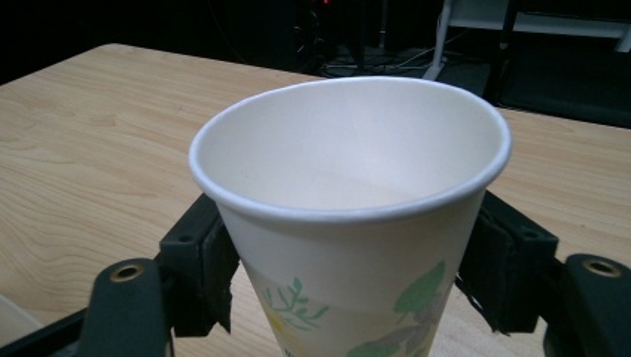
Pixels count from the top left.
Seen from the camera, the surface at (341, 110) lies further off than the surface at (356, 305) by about 3.5 cm.
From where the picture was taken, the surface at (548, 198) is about 24.3 cm away.
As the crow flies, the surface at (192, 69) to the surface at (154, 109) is 10.9 cm.
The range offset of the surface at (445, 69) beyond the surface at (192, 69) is 143.6 cm.
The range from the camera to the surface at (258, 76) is 42.7 cm.
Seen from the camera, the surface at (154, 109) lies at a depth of 38.0 cm.
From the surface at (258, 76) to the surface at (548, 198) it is 34.6 cm.
